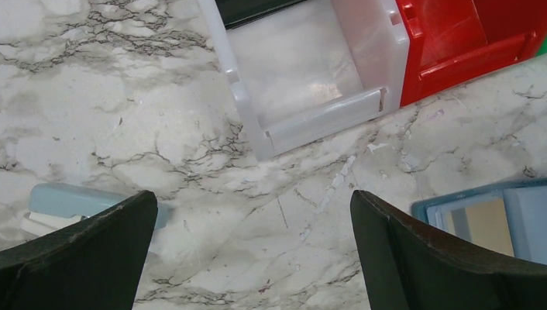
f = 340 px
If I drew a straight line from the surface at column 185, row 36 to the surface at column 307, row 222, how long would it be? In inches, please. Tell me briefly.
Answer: Approximately 7.5 inches.
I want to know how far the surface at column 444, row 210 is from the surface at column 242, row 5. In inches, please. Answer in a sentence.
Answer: I'd say 9.6 inches.
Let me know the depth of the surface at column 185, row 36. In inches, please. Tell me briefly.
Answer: Maybe 11.2 inches.
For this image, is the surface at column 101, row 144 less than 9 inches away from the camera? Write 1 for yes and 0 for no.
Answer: 0
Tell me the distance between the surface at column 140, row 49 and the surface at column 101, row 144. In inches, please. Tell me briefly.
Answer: roughly 3.4 inches
